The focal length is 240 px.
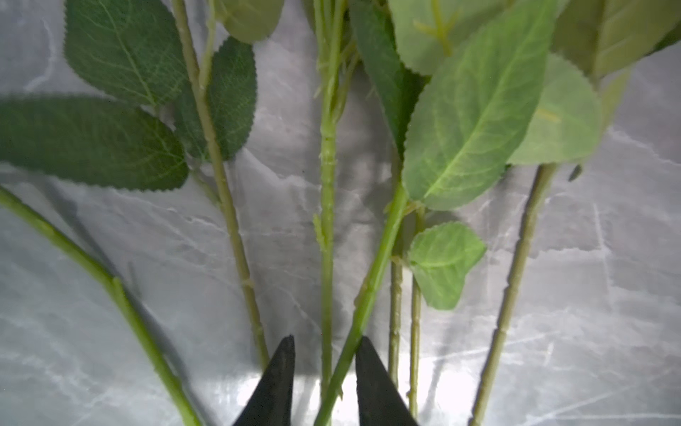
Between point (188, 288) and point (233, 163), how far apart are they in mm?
55

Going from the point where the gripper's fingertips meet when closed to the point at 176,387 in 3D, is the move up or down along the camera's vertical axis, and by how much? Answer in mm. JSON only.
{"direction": "down", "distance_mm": 17}

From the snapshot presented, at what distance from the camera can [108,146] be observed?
0.256 ft

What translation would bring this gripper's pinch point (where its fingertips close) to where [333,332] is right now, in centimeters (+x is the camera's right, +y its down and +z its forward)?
(0.4, -0.1, 1.4)

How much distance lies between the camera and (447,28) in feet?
0.214

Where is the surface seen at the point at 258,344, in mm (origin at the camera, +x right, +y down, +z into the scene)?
(-30, 53, 104)

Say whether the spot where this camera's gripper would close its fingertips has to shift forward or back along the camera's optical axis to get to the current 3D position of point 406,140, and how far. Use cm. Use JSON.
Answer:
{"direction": "back", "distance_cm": 2.3}

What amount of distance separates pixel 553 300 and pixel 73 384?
221mm

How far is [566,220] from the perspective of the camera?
0.114 m

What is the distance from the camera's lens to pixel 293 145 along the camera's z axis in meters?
0.107

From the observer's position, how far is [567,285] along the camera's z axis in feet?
0.374

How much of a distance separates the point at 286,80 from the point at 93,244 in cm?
10.7

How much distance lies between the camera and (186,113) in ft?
0.319

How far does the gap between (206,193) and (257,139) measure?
3.2cm

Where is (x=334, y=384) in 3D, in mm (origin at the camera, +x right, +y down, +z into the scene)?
(3, 60, 89)

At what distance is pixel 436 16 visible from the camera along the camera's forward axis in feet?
0.212

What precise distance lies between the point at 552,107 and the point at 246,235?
11.3 centimetres

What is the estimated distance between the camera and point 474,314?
0.111 metres

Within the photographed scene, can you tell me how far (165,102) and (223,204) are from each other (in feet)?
0.149

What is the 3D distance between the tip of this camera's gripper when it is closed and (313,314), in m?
0.017

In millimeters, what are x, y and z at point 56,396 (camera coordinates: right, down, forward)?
(-117, 73, 102)

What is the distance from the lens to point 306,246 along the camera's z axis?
107 mm
